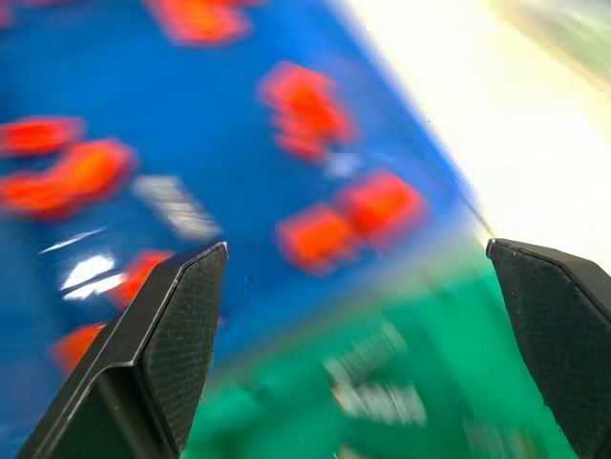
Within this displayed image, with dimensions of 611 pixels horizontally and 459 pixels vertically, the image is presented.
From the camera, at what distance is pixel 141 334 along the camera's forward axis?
0.201 ft

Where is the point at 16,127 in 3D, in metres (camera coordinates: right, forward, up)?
(-0.161, 0.211, 0.058)

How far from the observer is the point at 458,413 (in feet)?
0.570

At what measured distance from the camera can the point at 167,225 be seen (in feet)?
0.684

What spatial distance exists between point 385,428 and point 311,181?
0.136 metres

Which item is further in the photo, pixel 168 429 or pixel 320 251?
pixel 320 251

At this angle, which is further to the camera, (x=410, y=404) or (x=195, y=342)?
(x=410, y=404)

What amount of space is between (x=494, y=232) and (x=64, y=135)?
10.30 inches

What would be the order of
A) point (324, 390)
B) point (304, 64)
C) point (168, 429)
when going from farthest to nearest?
point (304, 64) → point (324, 390) → point (168, 429)

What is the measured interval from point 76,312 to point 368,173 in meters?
0.175

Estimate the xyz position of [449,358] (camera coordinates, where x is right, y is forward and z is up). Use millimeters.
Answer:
(74, 187, -64)

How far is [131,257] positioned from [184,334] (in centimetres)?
14.3

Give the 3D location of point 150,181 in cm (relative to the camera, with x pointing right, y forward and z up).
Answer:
(-8.6, 21.6, 2.8)

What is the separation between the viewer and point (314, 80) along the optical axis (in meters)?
0.250

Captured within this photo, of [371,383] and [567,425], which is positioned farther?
[371,383]

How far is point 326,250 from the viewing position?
20.3 cm

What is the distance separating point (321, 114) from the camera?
0.791 feet

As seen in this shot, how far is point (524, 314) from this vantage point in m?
0.087

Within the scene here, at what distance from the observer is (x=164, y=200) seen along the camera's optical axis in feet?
0.700

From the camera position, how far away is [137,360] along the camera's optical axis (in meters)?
0.058

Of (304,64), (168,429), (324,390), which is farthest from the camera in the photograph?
(304,64)

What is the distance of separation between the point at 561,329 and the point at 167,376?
0.247ft
